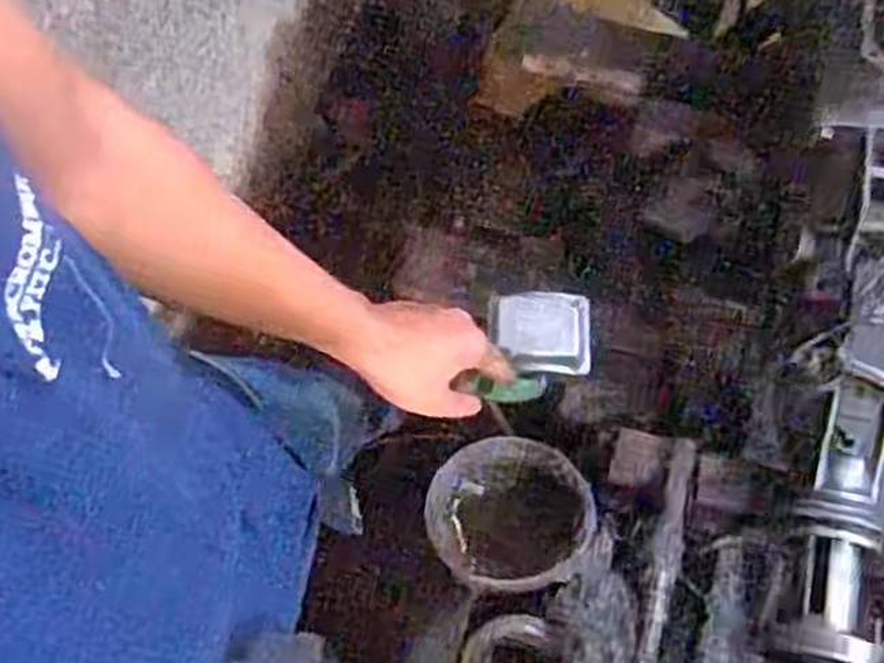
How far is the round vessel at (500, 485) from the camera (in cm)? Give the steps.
Edge pixels: (423, 513), (596, 513)
Real size ≈ 13.7 cm
Size in pixels = 596 - 423 = 173 px
Focal length ≈ 940 px
Distance = focal length · real size / size in pixels = 940 · 13.7 / 173 = 74.4 cm
